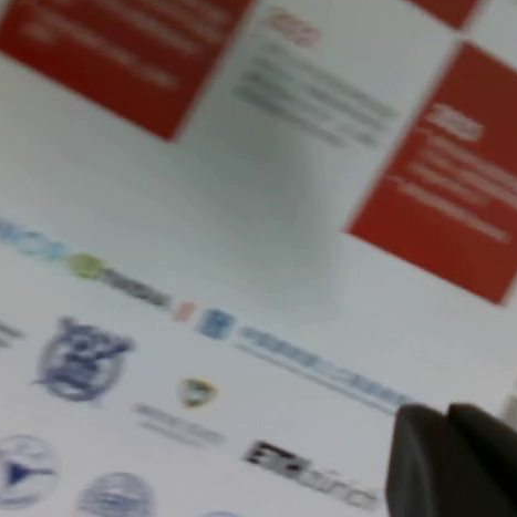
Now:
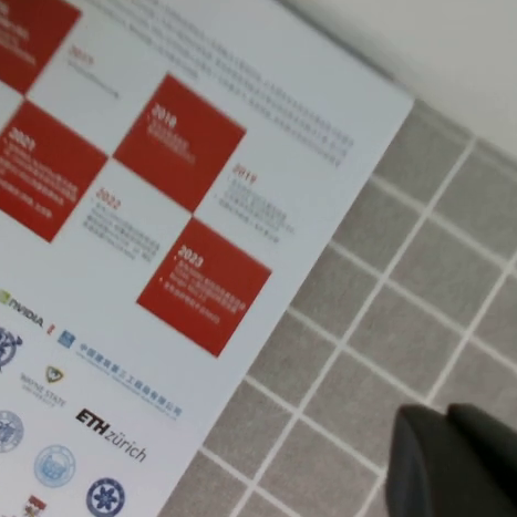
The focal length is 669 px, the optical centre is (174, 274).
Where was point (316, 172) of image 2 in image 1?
out of view
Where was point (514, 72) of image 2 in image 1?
out of view
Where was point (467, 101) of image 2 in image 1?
out of view
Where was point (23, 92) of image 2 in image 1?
out of view
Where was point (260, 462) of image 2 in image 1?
hidden
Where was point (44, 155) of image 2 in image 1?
out of view
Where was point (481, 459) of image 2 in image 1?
on the gripper
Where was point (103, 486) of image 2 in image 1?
out of view
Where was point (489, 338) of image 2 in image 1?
out of view
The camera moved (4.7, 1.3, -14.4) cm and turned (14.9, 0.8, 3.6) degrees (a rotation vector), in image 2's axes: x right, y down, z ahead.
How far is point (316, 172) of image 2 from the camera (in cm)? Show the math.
Match in image 1: out of view, so can't triangulate
Depth ≈ 31.9 cm
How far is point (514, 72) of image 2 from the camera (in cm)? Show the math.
Match in image 1: out of view, so can't triangulate
Depth ≈ 28.6 cm
